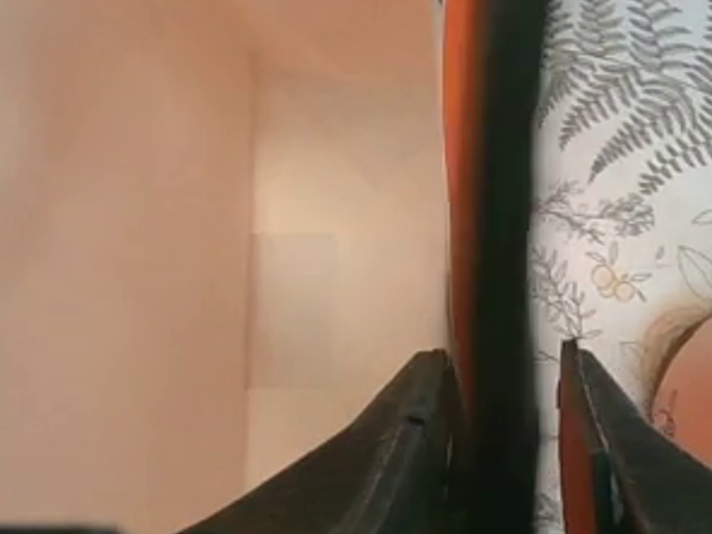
the surface at column 292, row 111 distance to camera (cm)	38.8
the surface at column 583, row 203 observed depth (cm)	38.0
the surface at column 277, row 222 vs the surface at column 592, row 393 nearer	surface at column 592, row 393
the surface at column 592, row 393 → the surface at column 292, row 111 length (cm)	28.6
measured depth of the surface at column 624, row 212 (cm)	37.7
the surface at column 265, row 236 depth value (cm)	39.0
